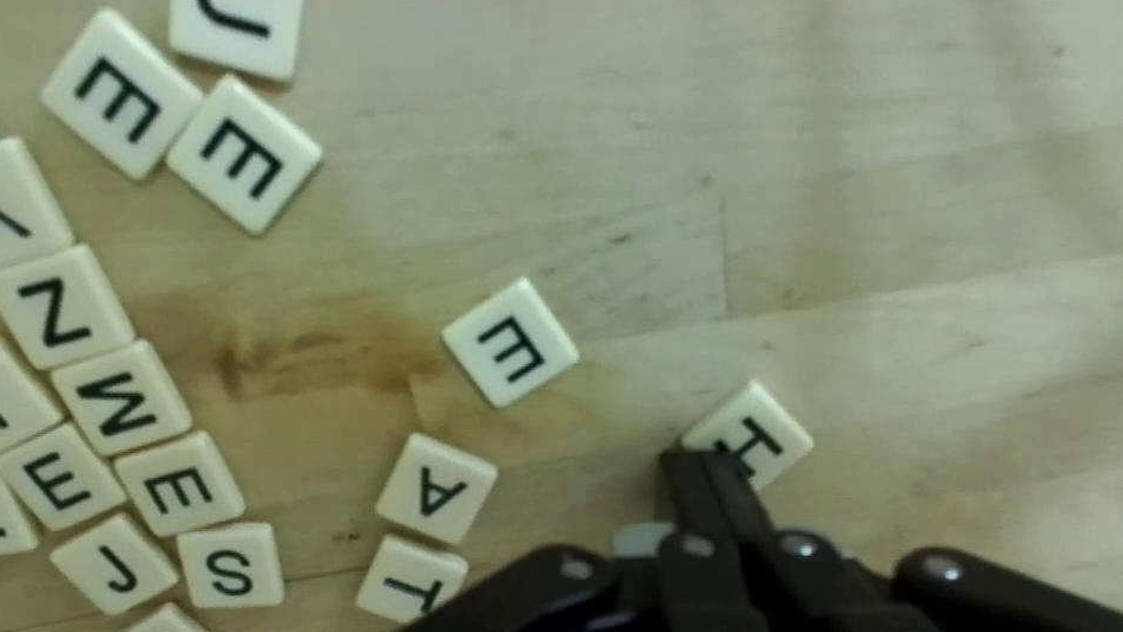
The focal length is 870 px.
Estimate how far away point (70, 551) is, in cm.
17.5
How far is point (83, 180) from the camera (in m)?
0.146
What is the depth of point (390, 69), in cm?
13.9
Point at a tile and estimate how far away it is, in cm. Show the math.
Location: (120, 96)
Endpoints: (85, 140), (158, 50)
Size in pixels = √((158 - 85)² + (140 - 50)²) = 116 px
Physical size ≈ 1.9 cm
Distance from the camera = focal length × physical size / size in pixels = 870 × 1.9 / 116 = 14.2 cm
